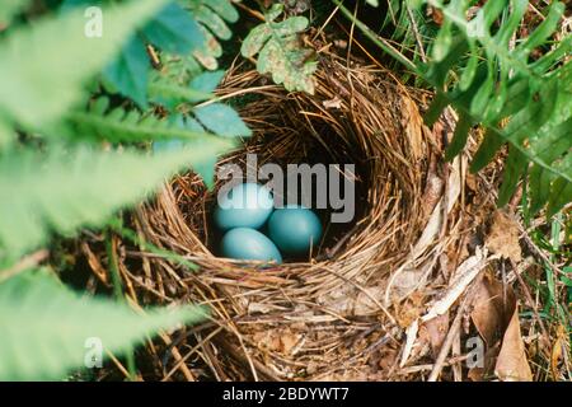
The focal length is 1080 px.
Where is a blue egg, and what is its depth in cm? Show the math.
Location: (249, 246)
Edge pixels: (223, 239), (281, 256)
Size in pixels = sqrt((281 - 223)^2 + (256 - 239)^2) = 60 px
Physical size: about 2.6 cm
Distance = focal length * physical size / size in pixels = 1080 * 2.6 / 60 = 46.8 cm
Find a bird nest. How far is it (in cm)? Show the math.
Location: (348, 260)
Edge pixels: (196, 377), (425, 94)
Size in pixels = sqrt((425 - 196)^2 + (377 - 94)^2) = 364 px
Physical size: about 14.7 cm
Distance = focal length * physical size / size in pixels = 1080 * 14.7 / 364 = 43.6 cm
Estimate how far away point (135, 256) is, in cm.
40.5
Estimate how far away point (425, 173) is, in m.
0.449
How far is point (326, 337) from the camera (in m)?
0.417
